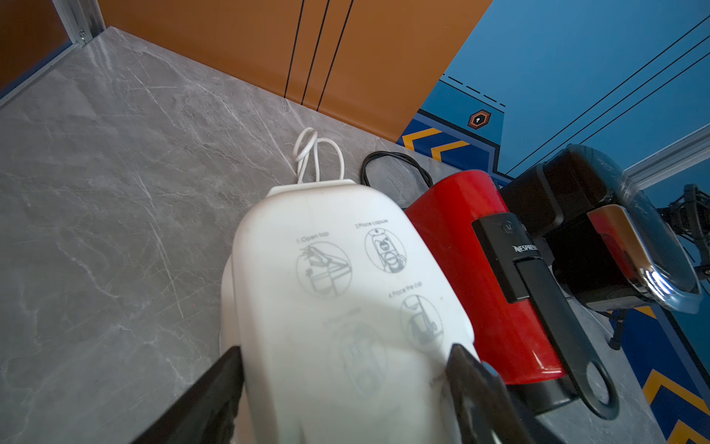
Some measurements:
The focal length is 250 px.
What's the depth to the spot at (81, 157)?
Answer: around 306 mm
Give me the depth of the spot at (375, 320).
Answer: around 103 mm
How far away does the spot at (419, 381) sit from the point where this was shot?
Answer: around 96 mm
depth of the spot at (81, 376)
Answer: around 221 mm
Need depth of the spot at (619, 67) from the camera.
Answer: around 450 mm
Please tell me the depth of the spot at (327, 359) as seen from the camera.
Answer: around 92 mm
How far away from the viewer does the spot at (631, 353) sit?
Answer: around 570 mm
